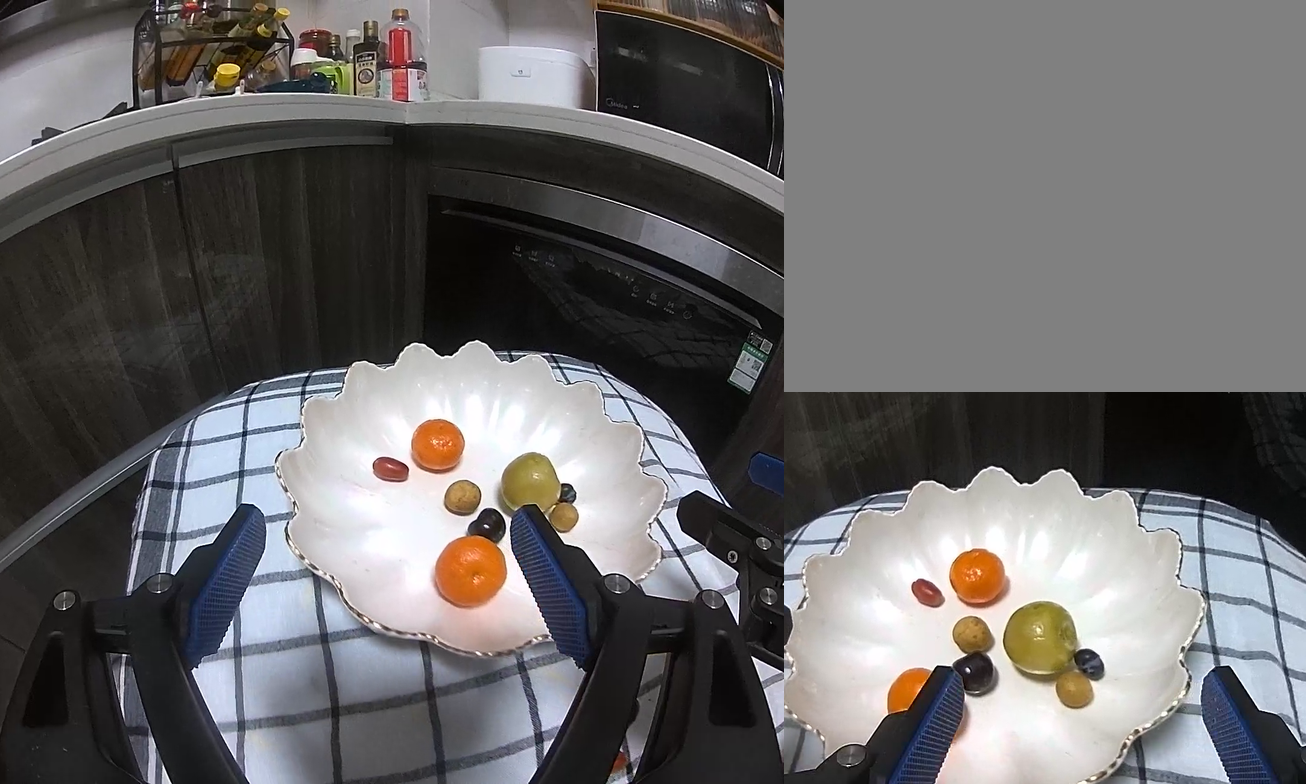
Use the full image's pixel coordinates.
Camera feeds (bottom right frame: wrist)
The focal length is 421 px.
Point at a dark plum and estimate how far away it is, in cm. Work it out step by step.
Position in the image: (975, 672)
Edge pixels: (966, 654), (988, 693)
Size in pixels = sqrt((988 - 966)^2 + (693 - 654)^2) = 45 px
Actual size ≈ 2.9 cm
Depth = focal length * actual size / size in pixels = 421 * 2.9 / 45 = 27.1 cm
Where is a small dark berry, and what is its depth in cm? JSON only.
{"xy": [1088, 662], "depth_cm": 26.3}
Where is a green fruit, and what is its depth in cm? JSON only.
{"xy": [1041, 638], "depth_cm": 25.4}
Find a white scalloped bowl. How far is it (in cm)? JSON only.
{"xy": [1131, 564], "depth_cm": 31.6}
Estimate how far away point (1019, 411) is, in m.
0.617
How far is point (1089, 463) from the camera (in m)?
0.754
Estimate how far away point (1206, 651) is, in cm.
29.4
